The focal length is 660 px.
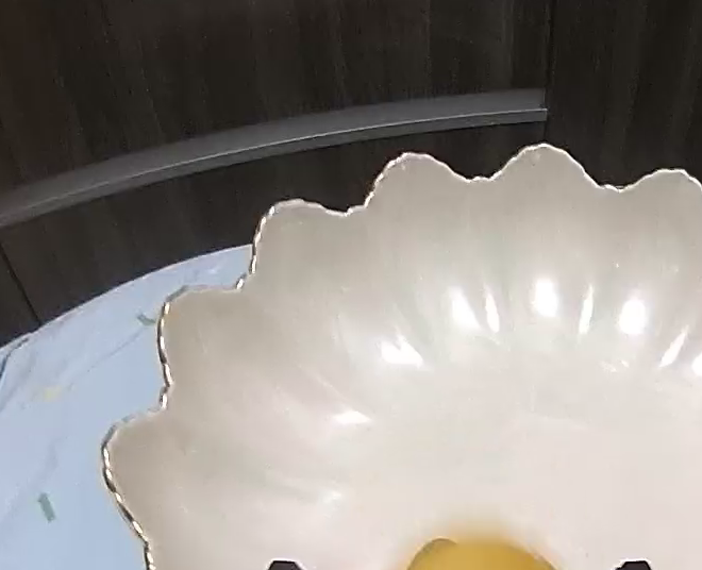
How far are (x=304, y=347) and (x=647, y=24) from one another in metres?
0.53

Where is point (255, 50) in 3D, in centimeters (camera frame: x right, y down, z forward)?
(-9.0, -21.4, 56.4)

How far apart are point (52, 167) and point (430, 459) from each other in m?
0.52

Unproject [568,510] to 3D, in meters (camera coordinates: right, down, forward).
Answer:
(0.078, 0.081, 0.217)

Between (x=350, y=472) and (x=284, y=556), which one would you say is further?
(x=350, y=472)

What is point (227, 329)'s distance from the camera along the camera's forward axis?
0.24 m

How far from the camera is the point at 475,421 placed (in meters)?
0.25

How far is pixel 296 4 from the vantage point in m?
0.54

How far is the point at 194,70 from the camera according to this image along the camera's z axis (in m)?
0.57

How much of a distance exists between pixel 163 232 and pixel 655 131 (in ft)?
1.76

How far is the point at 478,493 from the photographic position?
8.99 inches

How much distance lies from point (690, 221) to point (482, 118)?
1.289 ft

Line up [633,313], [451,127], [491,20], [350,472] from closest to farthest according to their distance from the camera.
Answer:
[350,472] → [633,313] → [491,20] → [451,127]

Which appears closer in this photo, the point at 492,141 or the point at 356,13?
the point at 356,13

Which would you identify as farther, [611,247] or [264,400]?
[611,247]

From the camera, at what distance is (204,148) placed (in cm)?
61.7

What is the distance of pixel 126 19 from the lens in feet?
1.72

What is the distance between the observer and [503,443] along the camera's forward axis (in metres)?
0.24

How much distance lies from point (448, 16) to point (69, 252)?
445 mm

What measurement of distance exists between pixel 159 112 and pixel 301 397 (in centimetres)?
42.7

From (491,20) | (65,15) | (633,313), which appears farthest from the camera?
(491,20)

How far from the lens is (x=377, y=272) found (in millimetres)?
277

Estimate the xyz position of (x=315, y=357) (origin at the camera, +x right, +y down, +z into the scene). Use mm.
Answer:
(-14, 29, 260)
